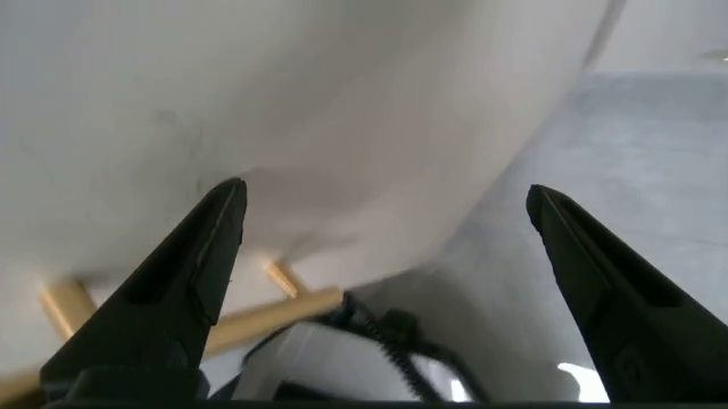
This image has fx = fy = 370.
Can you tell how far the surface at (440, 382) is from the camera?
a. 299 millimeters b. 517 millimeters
b
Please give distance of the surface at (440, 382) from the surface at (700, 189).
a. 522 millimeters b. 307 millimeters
a
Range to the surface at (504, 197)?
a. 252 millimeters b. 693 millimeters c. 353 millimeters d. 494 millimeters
b
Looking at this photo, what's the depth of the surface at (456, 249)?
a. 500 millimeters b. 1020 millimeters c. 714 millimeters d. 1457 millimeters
c
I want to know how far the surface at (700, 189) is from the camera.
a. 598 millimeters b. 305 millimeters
a
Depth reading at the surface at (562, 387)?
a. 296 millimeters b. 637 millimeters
b
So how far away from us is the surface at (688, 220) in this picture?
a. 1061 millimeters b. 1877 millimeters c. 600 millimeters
c
